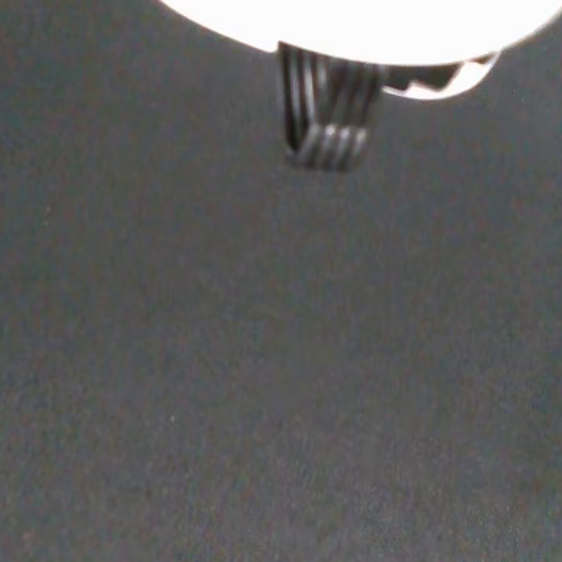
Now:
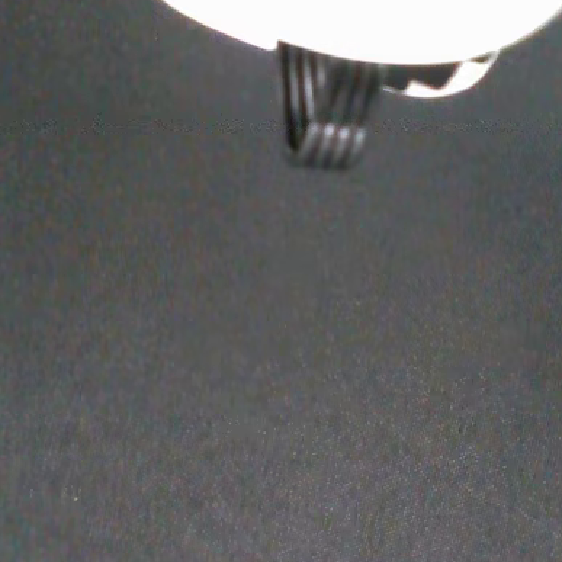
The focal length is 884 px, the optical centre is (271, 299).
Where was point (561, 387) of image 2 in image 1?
out of view
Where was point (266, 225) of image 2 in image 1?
[334, 195]
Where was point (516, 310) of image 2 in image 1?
[551, 264]
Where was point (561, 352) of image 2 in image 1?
out of view
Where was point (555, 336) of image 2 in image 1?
out of view
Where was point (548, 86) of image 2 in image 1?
out of view
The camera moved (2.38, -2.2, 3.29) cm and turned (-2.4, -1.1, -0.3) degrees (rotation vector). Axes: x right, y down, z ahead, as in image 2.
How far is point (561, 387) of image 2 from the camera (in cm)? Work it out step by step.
Same point in image 1: out of view, so can't triangulate
Estimated depth ≈ 21.1 cm
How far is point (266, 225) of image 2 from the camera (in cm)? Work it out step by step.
Same point in image 1: (334, 195)
Lens distortion: small
Without the rotation = (334, 195) rotated by (2.4, 1.1, 0.3) degrees = (352, 157)
Parallax in x = 352 - 266 = 86 px
Pixels from centre = 352 - 271 = 81 px
Depth = (focal length × move right - pixels from centre × move ahead) / parallax = (884 × 2.38 - 81 × 3.29) / 86 = (2103.92 - 266.49) / 86 = 1837.43 / 86 = 21.4 cm
